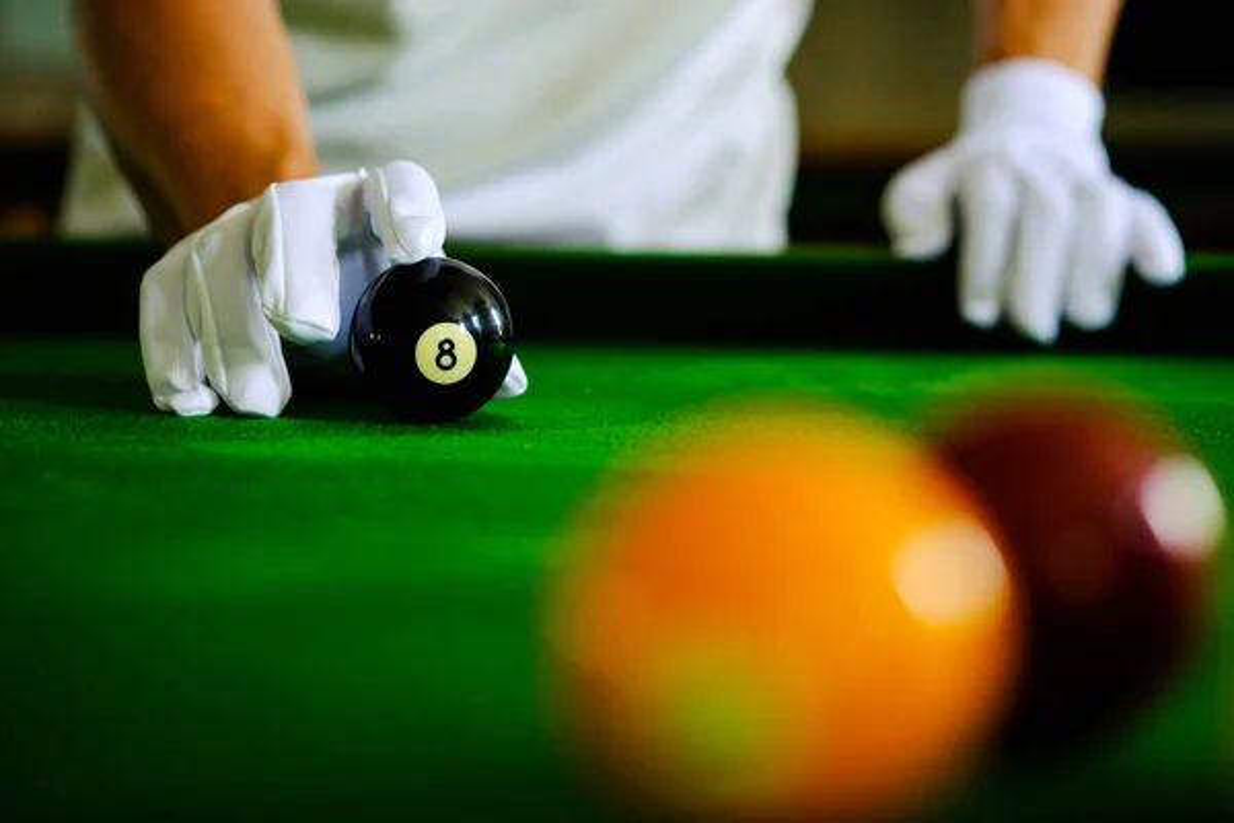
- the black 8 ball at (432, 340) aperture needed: 5.7 centimeters
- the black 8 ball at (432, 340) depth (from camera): 84.4 centimeters
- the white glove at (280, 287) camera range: 88.4 centimeters
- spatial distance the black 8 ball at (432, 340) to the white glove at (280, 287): 7.3 centimeters
